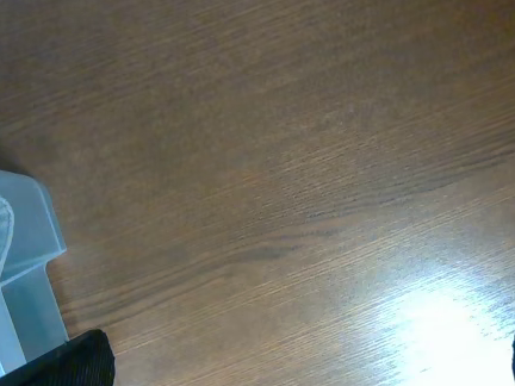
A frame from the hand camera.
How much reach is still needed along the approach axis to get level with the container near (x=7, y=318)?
about 9.4 cm
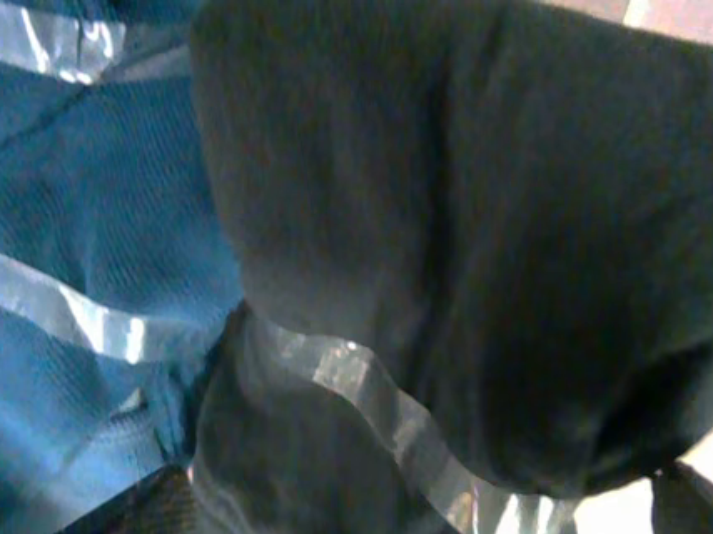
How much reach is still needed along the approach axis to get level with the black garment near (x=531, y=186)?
about 1.5 cm
